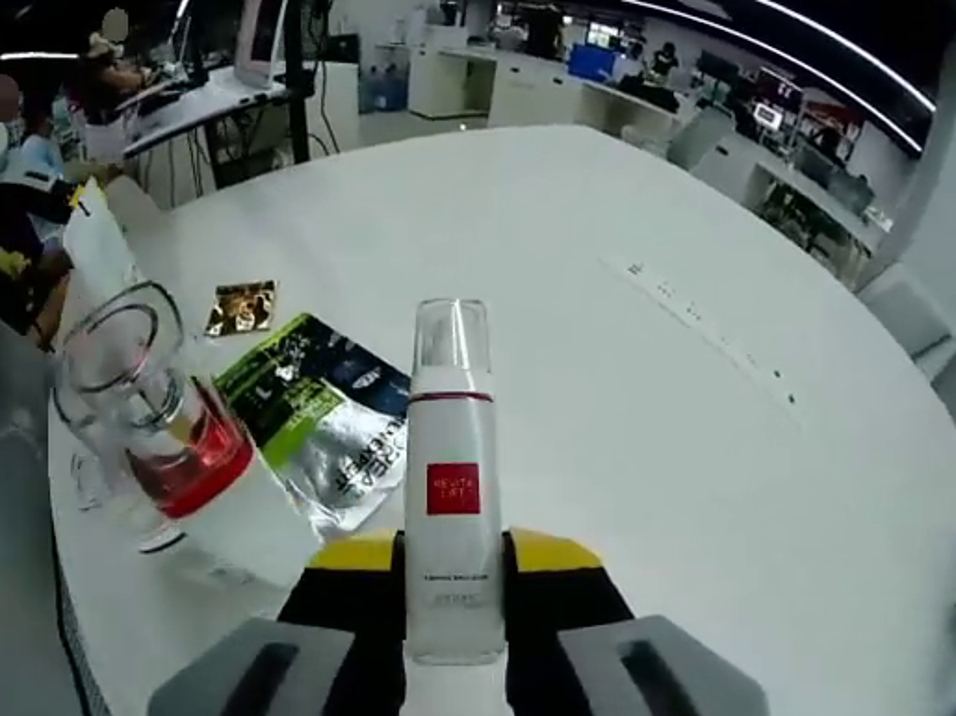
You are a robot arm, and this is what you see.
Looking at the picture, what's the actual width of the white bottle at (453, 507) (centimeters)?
2.6 cm

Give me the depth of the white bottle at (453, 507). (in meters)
0.107 m

